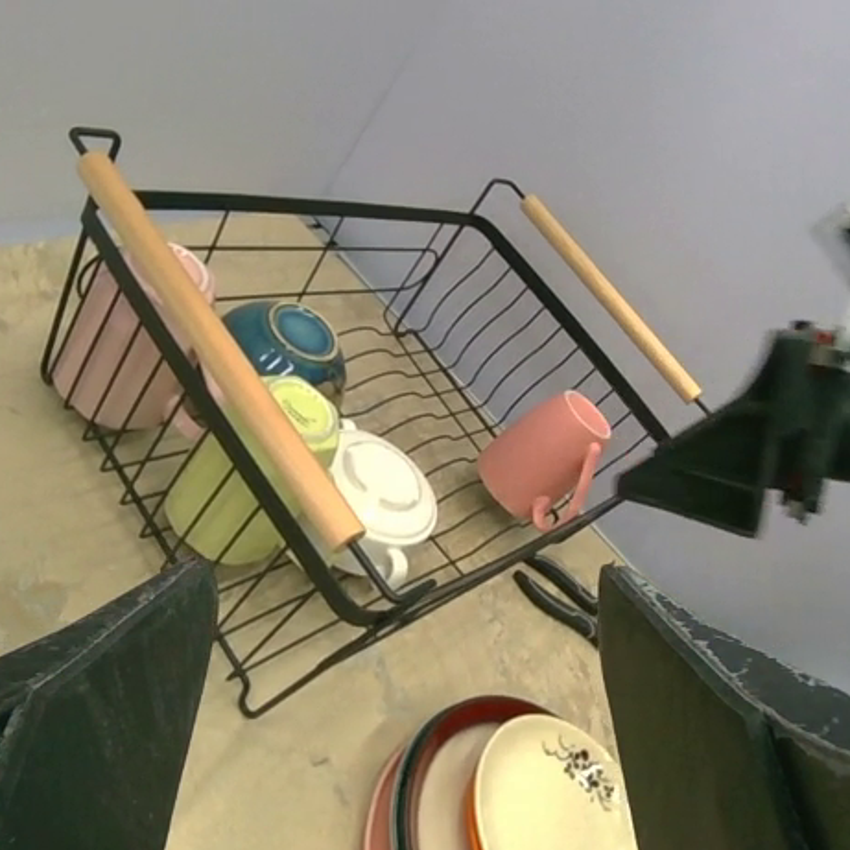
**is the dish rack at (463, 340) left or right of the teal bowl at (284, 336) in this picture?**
right

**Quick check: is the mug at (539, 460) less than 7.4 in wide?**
yes

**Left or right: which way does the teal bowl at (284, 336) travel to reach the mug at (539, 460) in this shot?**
right

